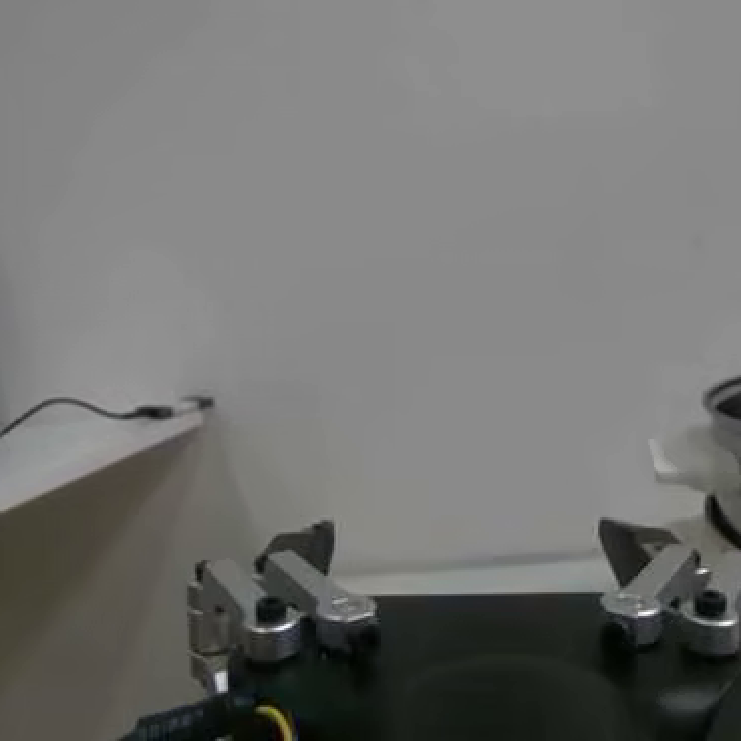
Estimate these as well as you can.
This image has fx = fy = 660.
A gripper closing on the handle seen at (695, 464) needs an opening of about 4.2 cm.
